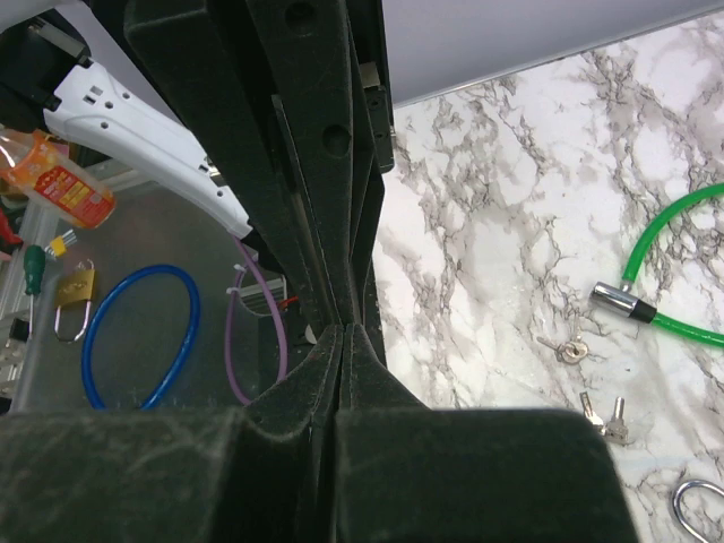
camera to pixel (242, 225) distance pls
438 mm
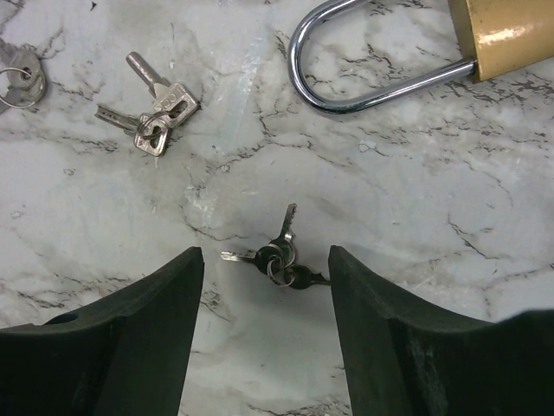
camera to pixel (232, 222) distance pls
170 mm
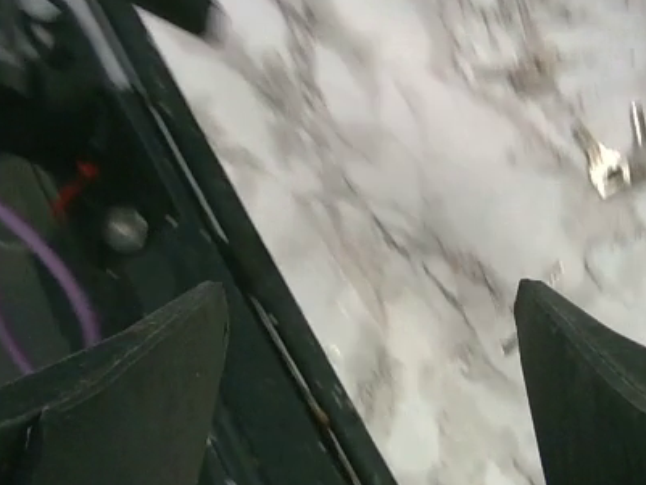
camera to pixel (314, 335) distance pls
372 mm
